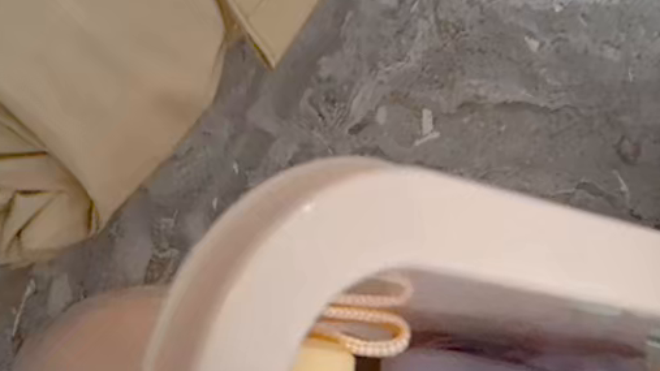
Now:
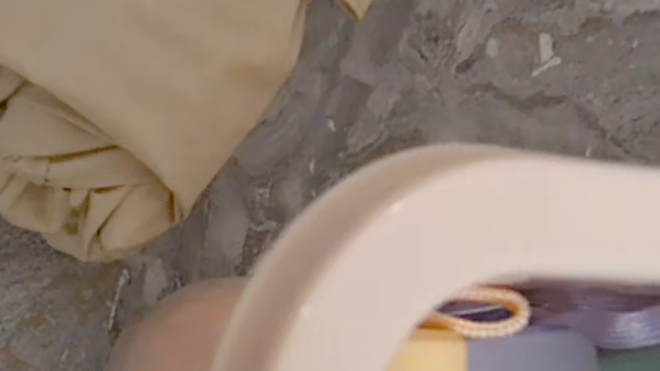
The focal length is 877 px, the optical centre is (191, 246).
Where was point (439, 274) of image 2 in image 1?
[352, 262]
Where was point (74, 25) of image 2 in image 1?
[18, 35]
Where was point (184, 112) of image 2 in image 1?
[111, 129]
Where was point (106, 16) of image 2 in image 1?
[47, 31]
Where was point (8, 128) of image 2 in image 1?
out of view
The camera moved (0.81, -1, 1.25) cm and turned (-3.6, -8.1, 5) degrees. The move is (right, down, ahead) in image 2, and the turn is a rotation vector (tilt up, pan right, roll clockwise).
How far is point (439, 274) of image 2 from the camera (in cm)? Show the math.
Match in image 1: (352, 262)
Lens distortion: small
Corrected for the turn = (352, 262) rotated by (3.6, 8.1, -5) degrees = (483, 186)
Parallax in y = 186 - 274 = -88 px
Pixels from centre = 186 - 246 = -60 px
Depth = (focal length * move down - pixels from centre * move ahead) / parallax = (877 * (-1) - (-60) * 1.25) / (-88) = (-877 - (-75)) / (-88) = -802 / (-88) = 9.1 cm
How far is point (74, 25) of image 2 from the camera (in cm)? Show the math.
Match in image 1: (18, 35)
Lens distortion: small, but non-square pixels can throw off triangulation
Depth ~ 16.2 cm
